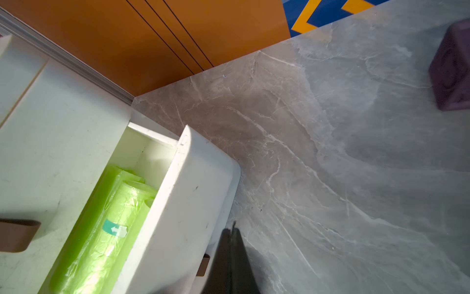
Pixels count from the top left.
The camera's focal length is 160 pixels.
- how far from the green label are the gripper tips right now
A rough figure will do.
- ~18 cm
